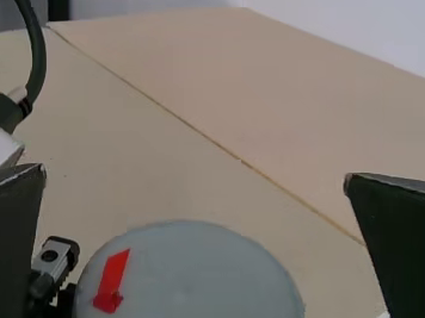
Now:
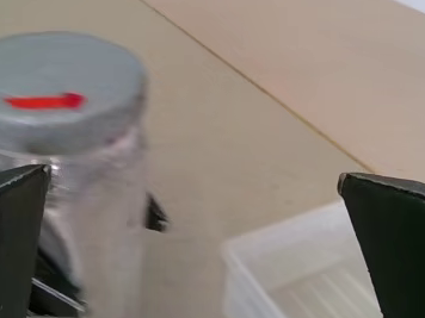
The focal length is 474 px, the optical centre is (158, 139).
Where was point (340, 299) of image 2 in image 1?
out of view
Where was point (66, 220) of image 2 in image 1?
out of view
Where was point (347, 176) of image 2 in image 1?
on the gripper
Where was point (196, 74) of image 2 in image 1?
[178, 153]
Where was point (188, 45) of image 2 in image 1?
[162, 118]
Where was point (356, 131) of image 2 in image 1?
hidden
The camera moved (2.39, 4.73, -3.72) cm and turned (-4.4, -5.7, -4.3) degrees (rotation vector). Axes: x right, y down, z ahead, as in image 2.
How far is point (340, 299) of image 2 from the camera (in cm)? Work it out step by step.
Same point in image 1: out of view, so can't triangulate
Depth ≈ 25.4 cm
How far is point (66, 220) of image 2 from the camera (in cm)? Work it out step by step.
Same point in image 1: out of view, so can't triangulate
Depth ≈ 12.1 cm
